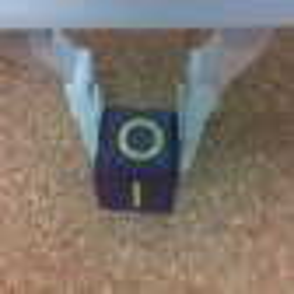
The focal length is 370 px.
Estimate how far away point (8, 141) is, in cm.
20.0
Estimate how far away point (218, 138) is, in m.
0.20
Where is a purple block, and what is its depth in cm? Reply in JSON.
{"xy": [134, 169], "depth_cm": 15.9}
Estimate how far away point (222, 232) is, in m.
0.19
